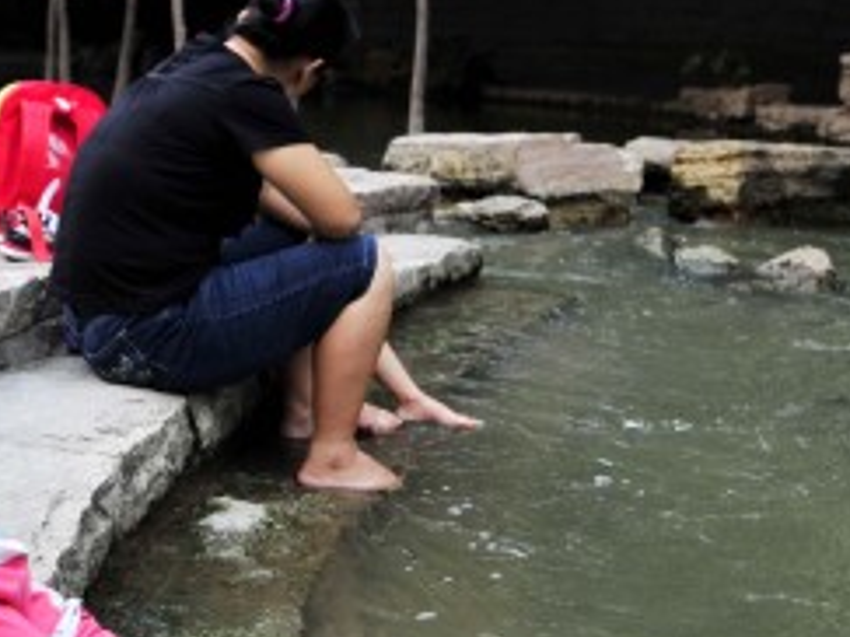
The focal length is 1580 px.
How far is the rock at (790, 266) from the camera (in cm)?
674.6
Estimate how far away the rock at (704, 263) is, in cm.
698.6
